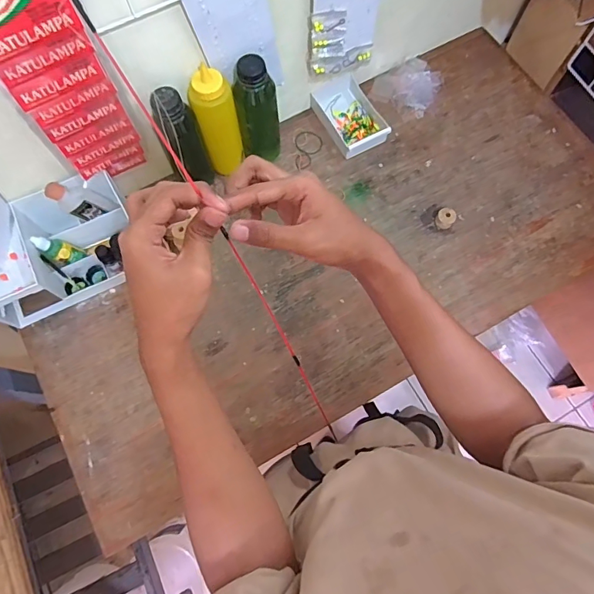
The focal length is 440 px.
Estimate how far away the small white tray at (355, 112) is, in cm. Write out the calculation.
Opposite edges: (327, 81), (372, 148)
Physical size: about 14.3 cm
Size in pixels = sqrt((372 - 327)^2 + (148 - 81)^2) = 81 px
Distance from the camera = focal length * physical size / size in pixels = 440 * 14.3 / 81 = 77.7 cm
